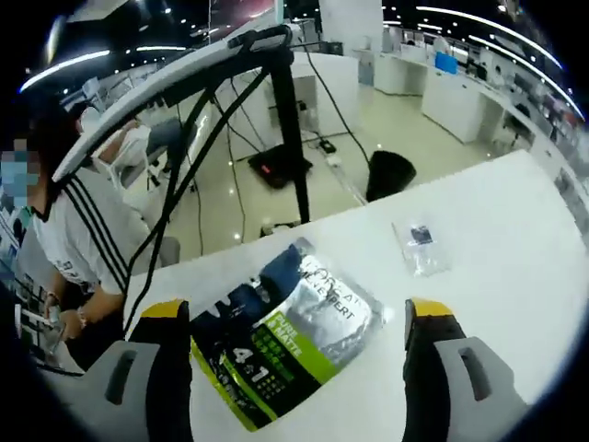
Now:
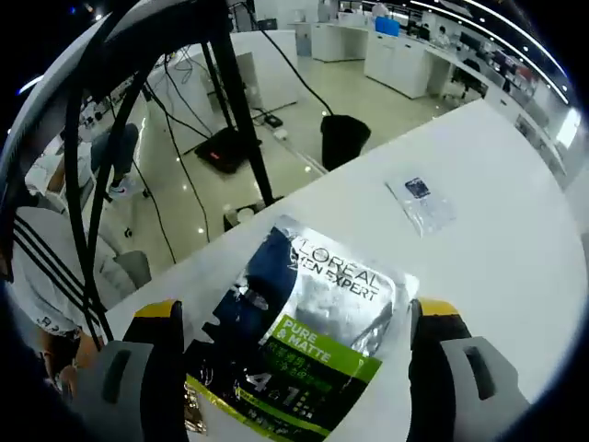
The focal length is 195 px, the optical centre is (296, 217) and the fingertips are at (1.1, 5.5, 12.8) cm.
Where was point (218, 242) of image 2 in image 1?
[243, 247]
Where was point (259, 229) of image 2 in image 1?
[280, 244]
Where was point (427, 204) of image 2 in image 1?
[425, 251]
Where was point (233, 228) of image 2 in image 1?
[260, 239]
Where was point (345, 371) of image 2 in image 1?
[308, 368]
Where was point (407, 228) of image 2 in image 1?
[400, 268]
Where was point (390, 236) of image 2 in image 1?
[382, 271]
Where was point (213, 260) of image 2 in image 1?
[235, 259]
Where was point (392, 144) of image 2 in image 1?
[418, 189]
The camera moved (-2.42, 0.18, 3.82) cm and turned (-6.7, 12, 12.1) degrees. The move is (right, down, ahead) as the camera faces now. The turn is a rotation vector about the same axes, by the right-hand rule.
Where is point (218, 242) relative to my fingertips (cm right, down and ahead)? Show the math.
Match in image 1: (243, 247)
Lens distortion: too large to triangulate
Estimated depth ~ 14.7 cm
Right of the camera ~ -6.2 cm
Down from the camera ~ 2.0 cm
From the fingertips = (right, down, depth) - fingertips = (-6.2, 2.0, 14.7) - (1.1, 5.5, 12.8) = (-7.3, -3.5, 1.9) cm
Between the fingers? no
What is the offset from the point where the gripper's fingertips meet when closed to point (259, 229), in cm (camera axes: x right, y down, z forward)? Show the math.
Match in image 1: (280, 244)
Lens distortion: small
Corrected for the turn = (280, 244) rotated by (6.7, -12, -12.1) degrees = (242, 229)
Parallax in x = 242 - 259 = -17 px
Pixels from centre = 242 - 296 = -54 px
Depth = (focal length * move right - pixels from centre * move ahead) / parallax = (195 * (-2.42) - (-54) * 3.82) / (-17) = (-471.9 - (-206.28)) / (-17) = -265.62 / (-17) = 15.6 cm
Right of the camera = (x - centre x) * depth / focal length = (259 - 296) * 15.6 / 195 = -3.0 cm
Down from the camera = (y - centre y) * depth / focal length = (229 - 217) * 15.6 / 195 = 1.0 cm
From the fingertips = (right, down, depth) - fingertips = (-3.0, 1.0, 15.6) - (1.1, 5.5, 12.8) = (-4.1, -4.5, 2.8) cm
Between the fingers? no
